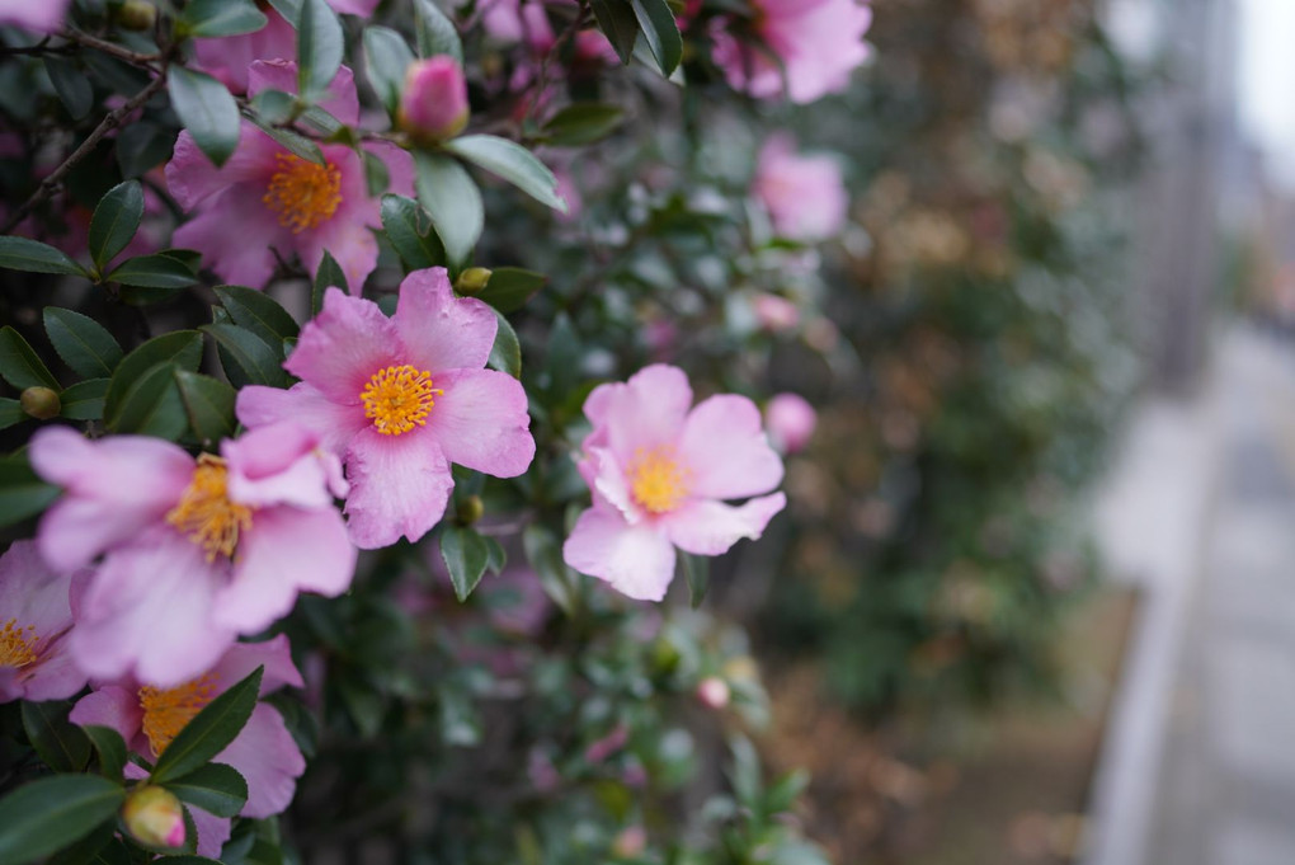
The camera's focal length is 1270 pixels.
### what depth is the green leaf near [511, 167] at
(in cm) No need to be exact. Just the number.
33

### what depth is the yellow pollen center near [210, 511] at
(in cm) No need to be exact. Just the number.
29

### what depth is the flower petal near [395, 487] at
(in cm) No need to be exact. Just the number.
33

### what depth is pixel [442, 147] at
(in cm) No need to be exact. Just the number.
32

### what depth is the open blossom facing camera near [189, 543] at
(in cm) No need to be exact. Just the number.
29

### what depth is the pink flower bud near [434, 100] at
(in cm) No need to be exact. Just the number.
32

